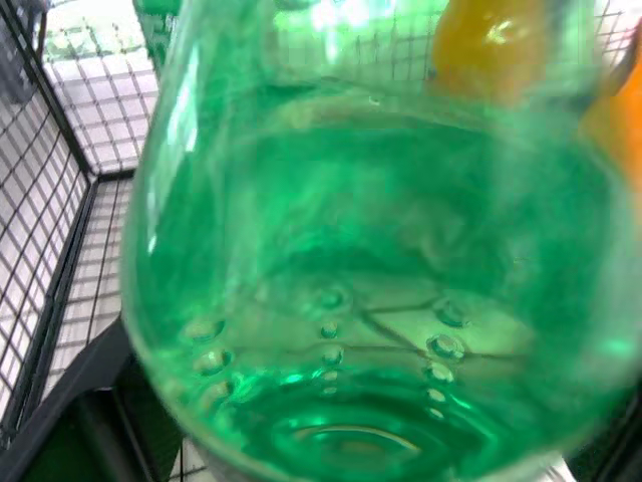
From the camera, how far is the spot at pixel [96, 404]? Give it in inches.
2.4 inches
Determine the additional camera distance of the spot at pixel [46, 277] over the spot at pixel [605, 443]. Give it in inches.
5.4 inches
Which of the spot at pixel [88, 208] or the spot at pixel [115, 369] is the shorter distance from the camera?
the spot at pixel [115, 369]
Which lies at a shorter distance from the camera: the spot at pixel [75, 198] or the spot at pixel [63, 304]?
the spot at pixel [63, 304]
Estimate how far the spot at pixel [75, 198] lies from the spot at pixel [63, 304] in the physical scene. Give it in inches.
3.7 inches
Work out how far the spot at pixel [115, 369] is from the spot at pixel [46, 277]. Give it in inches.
7.1 inches
